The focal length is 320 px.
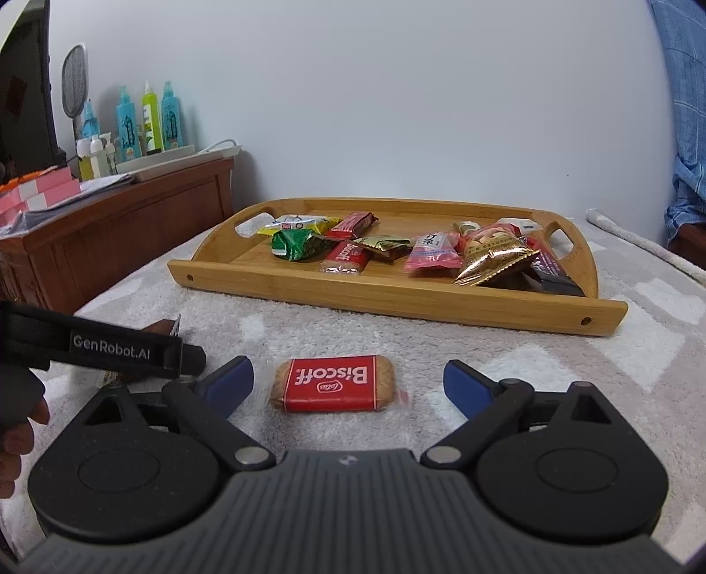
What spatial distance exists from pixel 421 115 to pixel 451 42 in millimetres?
164

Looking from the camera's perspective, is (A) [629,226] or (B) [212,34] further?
(B) [212,34]

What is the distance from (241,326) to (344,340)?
0.078 metres

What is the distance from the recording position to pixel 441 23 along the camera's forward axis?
45.7cm

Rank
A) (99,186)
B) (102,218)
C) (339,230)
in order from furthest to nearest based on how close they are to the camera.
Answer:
1. (99,186)
2. (102,218)
3. (339,230)

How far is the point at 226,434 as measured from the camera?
6.3 cm

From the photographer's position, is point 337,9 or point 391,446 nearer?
point 391,446

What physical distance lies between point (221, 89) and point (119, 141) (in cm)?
27.0

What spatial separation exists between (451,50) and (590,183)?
36.8 cm

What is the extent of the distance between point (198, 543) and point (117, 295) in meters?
0.385

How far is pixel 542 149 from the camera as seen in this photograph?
508 mm

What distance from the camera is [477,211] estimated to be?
1.317 ft

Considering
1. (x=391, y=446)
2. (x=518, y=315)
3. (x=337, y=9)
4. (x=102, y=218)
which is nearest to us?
(x=391, y=446)

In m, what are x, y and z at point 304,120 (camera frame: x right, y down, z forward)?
(-0.093, -0.335, 0.631)

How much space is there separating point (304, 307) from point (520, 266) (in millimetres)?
159

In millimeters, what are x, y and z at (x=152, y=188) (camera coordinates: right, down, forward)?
(-317, -148, 448)

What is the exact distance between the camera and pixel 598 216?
450 millimetres

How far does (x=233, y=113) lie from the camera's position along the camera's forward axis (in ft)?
2.185

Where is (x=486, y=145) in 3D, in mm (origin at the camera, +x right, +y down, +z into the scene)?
(257, -254, 544)

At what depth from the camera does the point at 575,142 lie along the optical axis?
476mm

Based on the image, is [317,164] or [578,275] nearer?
[578,275]

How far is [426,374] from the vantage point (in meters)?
0.176

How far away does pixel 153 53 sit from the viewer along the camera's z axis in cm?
64.0
